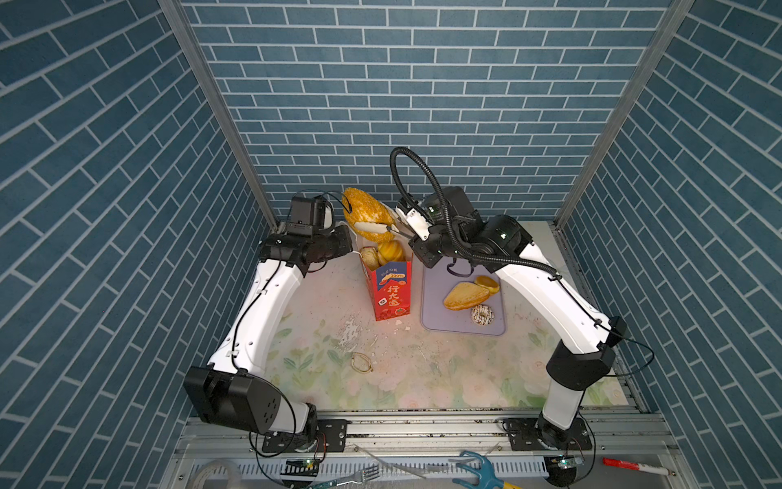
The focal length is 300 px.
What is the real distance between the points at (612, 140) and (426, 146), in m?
0.605
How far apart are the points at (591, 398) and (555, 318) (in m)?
0.539
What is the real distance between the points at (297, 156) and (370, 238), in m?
0.492
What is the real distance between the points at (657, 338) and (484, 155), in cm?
73.2
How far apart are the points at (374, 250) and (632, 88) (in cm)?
88.4
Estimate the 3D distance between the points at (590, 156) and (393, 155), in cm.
88.6
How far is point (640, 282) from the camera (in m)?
0.855
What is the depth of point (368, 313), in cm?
97.6
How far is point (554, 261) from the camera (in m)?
1.126
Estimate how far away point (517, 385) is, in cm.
83.5
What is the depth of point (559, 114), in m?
0.938
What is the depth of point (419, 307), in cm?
98.5
